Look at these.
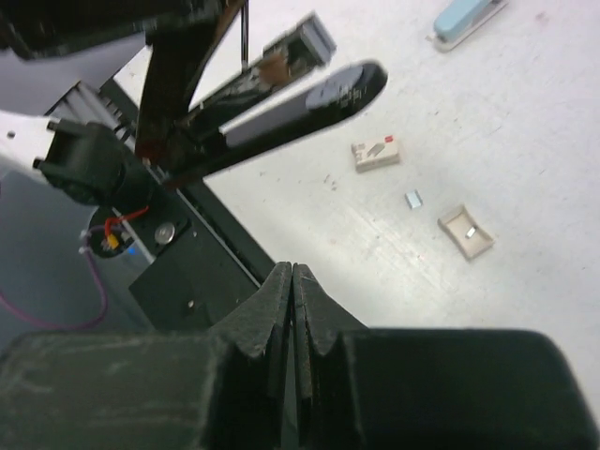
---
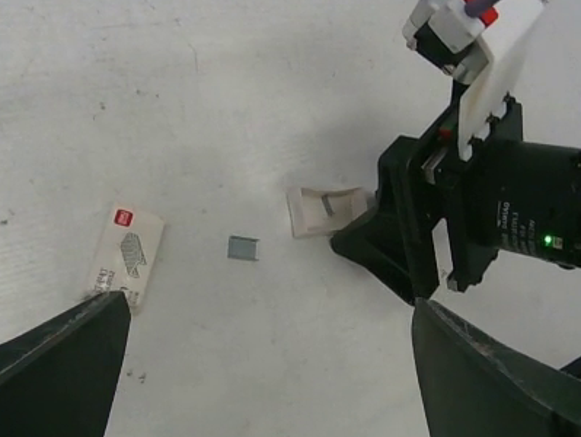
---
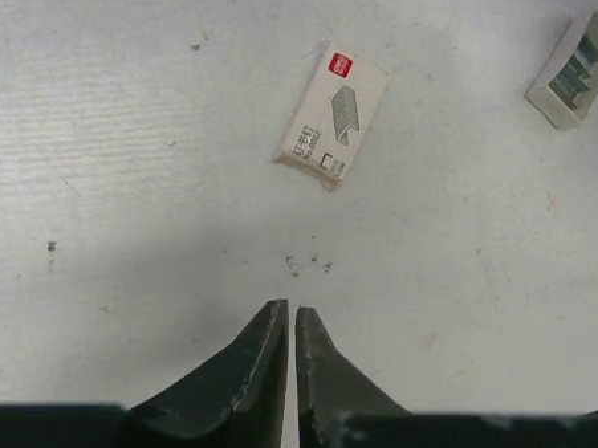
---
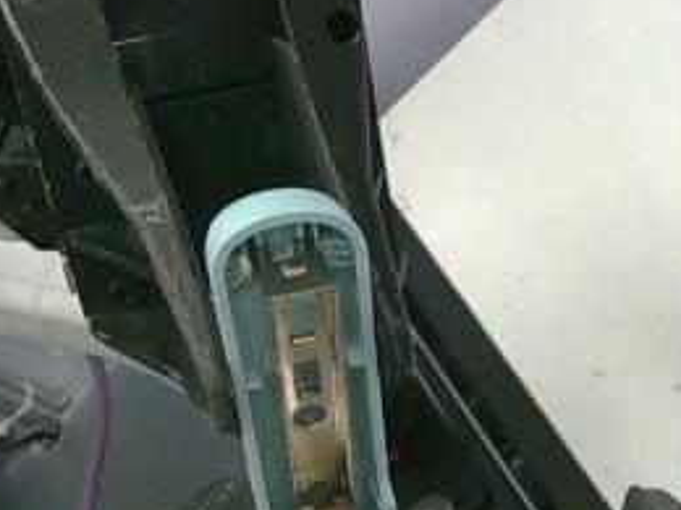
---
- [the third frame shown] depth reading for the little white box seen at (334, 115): 217 millimetres
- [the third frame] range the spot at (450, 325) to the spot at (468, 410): 48 millimetres
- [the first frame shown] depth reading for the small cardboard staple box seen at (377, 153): 431 millimetres
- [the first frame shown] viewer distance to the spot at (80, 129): 409 millimetres
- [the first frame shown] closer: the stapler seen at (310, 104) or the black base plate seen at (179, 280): the stapler
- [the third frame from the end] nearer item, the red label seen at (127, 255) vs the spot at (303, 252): the red label seen at (127, 255)
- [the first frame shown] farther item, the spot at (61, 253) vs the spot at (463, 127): the spot at (61, 253)
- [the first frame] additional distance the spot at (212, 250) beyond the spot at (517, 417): 448 millimetres
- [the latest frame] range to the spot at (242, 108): 256 millimetres
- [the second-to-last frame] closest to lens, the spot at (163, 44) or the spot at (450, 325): the spot at (163, 44)
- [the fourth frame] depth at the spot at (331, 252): 192 millimetres
